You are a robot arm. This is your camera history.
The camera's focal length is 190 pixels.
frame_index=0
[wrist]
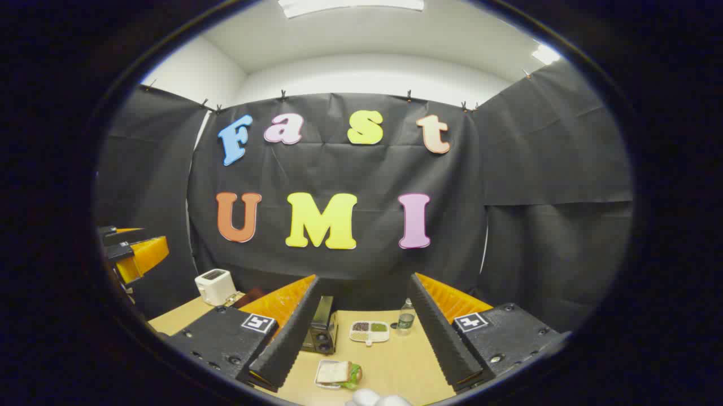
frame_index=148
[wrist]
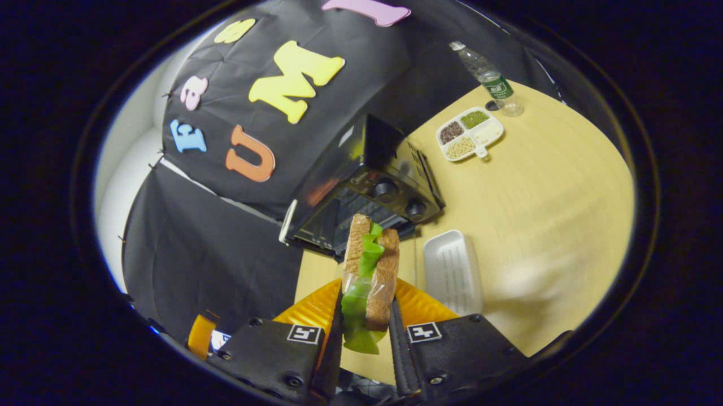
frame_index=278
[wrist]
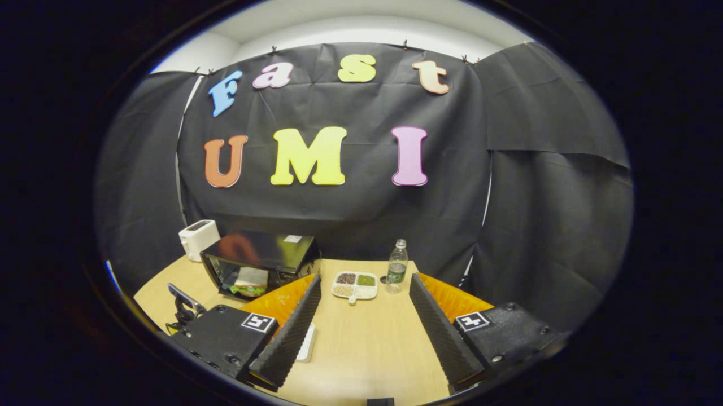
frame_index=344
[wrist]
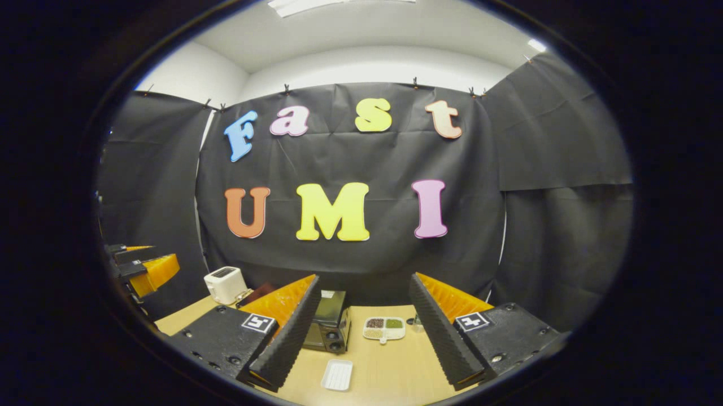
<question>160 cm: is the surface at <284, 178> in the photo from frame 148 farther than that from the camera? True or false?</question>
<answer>false</answer>
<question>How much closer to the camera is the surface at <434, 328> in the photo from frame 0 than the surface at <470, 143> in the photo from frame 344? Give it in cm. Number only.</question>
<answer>71.1</answer>
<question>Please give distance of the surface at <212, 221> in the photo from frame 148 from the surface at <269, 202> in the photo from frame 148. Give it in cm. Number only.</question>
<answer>38.3</answer>
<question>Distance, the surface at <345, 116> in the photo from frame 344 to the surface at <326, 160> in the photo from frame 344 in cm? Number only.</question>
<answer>29.6</answer>
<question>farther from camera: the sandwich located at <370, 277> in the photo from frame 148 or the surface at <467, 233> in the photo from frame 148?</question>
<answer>surface at <467, 233> in the photo from frame 148</answer>
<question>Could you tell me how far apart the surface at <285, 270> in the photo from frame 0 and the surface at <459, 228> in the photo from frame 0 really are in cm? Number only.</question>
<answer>93.9</answer>
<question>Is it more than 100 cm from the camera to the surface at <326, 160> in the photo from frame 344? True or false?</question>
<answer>false</answer>
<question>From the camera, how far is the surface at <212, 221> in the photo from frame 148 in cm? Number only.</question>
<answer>73.5</answer>
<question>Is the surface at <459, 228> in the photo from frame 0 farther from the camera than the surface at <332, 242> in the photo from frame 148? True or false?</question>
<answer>true</answer>
